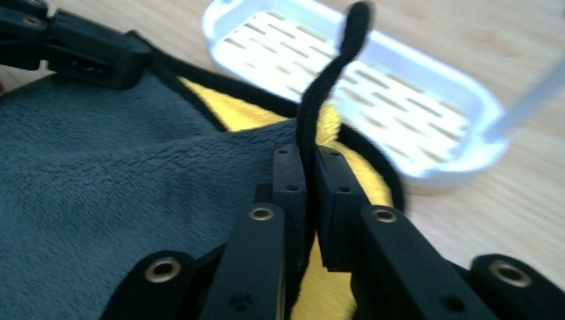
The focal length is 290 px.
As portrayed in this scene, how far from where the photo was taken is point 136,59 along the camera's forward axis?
0.451ft

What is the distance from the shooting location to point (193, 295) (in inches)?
2.23

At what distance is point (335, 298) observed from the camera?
0.113 meters

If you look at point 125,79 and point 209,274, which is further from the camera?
point 125,79

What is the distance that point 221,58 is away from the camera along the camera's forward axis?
158 millimetres

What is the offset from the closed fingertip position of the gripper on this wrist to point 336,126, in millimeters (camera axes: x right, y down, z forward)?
(15, -21, 13)

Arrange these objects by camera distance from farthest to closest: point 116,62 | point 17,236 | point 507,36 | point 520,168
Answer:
point 507,36 > point 520,168 > point 116,62 > point 17,236

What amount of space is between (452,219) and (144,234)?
0.434 feet

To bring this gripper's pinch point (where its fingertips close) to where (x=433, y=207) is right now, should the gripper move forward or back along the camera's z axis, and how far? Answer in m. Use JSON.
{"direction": "forward", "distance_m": 0.026}

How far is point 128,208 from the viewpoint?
0.100 metres

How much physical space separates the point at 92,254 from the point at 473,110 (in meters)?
0.175

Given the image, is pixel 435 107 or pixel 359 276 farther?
pixel 435 107

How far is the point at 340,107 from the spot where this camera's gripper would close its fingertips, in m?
0.056

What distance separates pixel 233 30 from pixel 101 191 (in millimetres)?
119

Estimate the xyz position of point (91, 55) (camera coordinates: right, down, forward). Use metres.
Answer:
(-0.082, -0.045, 0.124)

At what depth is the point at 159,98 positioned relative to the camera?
0.486 feet

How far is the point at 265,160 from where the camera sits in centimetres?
10.3

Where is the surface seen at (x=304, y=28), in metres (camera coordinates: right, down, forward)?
(0.014, -0.082, 0.180)

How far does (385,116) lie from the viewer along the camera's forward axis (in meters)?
0.149

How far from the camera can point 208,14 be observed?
0.535 ft

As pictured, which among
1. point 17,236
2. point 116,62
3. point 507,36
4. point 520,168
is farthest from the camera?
point 507,36

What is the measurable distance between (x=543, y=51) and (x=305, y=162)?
0.218 meters

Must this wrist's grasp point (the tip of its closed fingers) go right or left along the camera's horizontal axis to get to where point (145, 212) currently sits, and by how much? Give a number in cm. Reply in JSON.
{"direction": "left", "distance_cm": 5.6}

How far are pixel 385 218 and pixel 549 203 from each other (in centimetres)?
12.9

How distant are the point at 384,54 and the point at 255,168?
10.9 centimetres

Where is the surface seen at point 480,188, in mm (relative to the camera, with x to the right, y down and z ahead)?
(100, 15, 145)

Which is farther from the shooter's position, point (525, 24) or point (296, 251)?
point (525, 24)
